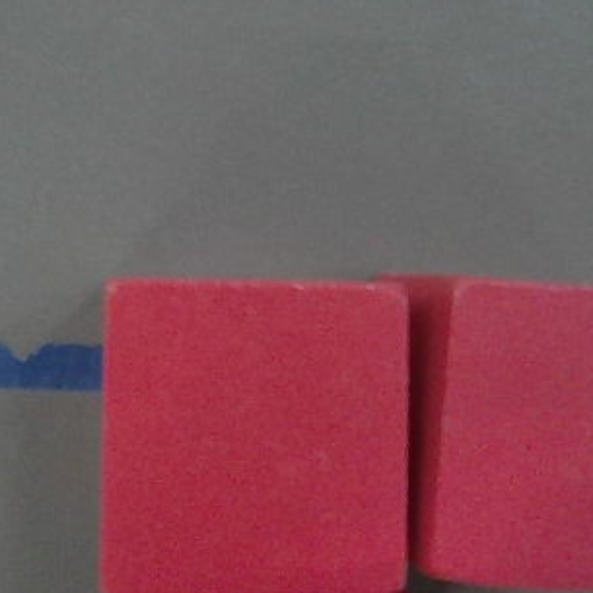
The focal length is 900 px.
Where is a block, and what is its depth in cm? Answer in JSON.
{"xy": [255, 426], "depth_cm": 14.9}
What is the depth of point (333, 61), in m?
0.202
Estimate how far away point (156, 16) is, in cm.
19.9
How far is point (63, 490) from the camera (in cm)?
19.3
